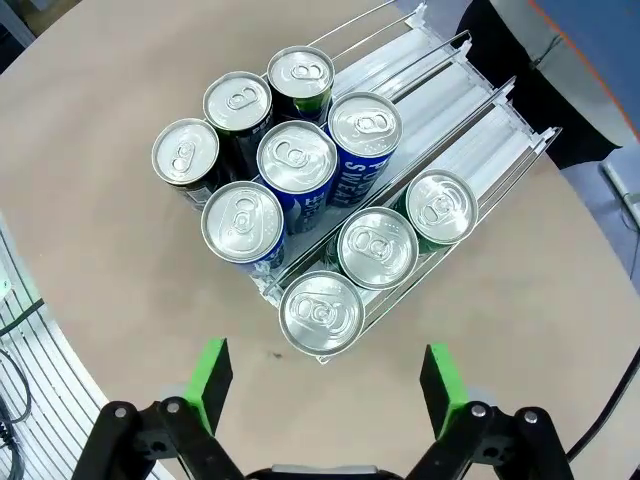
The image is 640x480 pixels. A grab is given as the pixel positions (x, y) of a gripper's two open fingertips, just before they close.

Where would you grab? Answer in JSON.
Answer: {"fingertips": [[428, 42], [438, 62]]}

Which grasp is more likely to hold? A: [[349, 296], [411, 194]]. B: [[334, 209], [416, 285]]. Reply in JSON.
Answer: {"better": "B", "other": "too_narrow"}

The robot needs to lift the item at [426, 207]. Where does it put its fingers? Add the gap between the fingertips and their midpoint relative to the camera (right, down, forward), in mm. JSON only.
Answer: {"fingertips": [[335, 214], [404, 294]], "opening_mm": 74, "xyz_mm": [36, 4, 248]}

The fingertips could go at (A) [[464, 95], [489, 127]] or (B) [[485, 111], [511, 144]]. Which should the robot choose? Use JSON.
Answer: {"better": "A", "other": "misses"}

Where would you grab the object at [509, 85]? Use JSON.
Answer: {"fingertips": [[468, 102], [484, 121]]}

